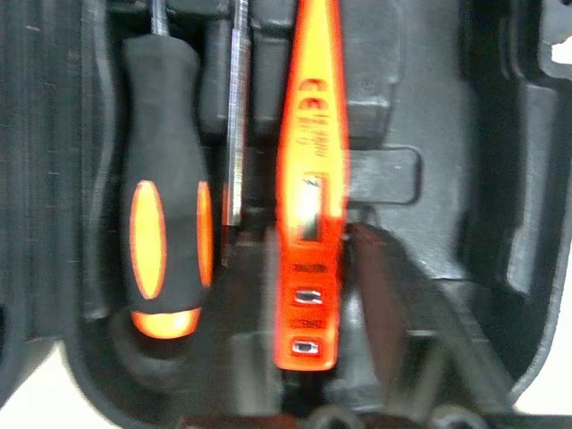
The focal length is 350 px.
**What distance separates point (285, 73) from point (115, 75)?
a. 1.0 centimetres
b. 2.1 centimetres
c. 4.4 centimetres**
c. 4.4 centimetres

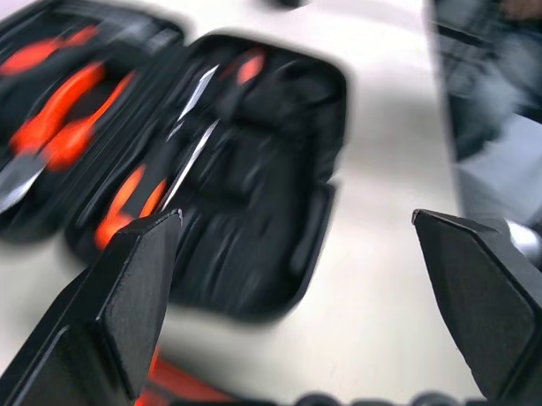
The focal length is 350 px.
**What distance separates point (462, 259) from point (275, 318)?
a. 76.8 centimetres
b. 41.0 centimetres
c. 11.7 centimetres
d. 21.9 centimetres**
c. 11.7 centimetres

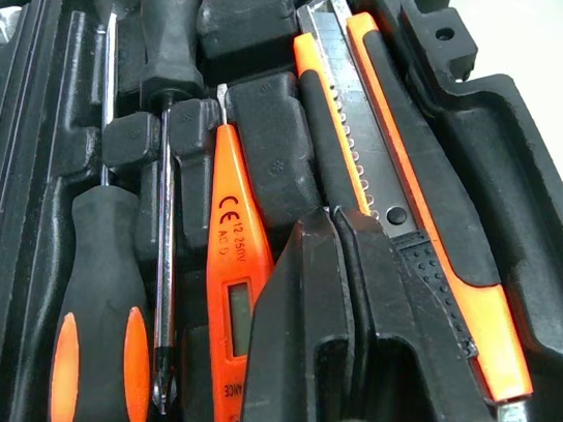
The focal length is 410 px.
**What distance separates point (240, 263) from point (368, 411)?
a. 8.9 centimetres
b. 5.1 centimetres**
b. 5.1 centimetres

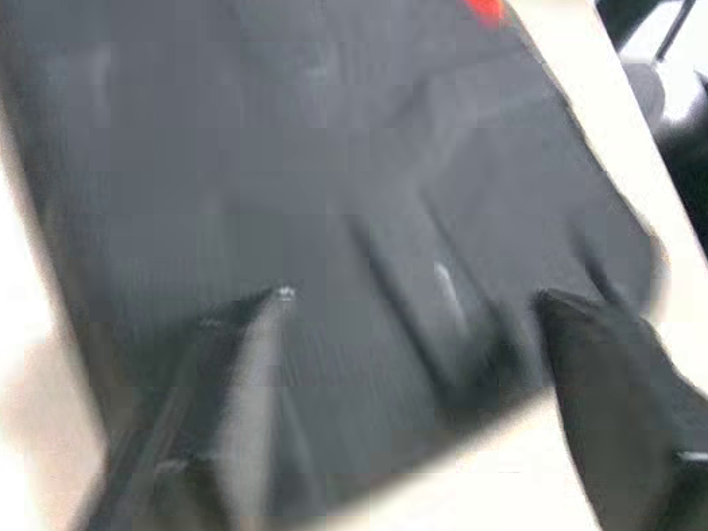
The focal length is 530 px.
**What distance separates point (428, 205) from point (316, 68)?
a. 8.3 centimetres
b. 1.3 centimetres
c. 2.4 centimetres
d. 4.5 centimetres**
d. 4.5 centimetres

